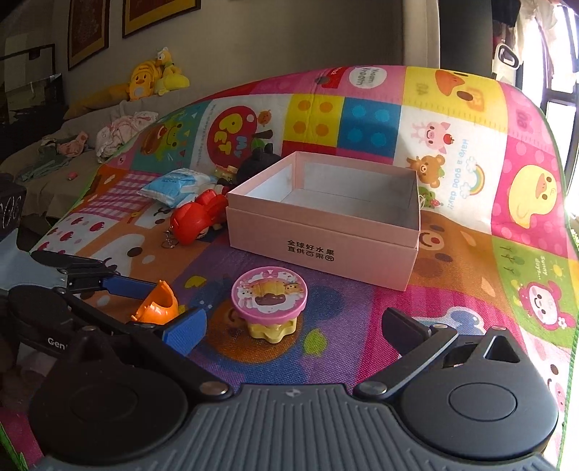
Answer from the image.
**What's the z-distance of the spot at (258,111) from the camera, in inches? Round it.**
That's 19 in.

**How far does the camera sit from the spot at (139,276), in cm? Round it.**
I'd say 27 cm.

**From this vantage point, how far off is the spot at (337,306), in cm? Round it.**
About 24 cm from the camera.

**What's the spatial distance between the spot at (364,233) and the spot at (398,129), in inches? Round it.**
11 in or so.

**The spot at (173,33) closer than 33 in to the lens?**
No.

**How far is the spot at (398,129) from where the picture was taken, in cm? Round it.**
40 cm from the camera.

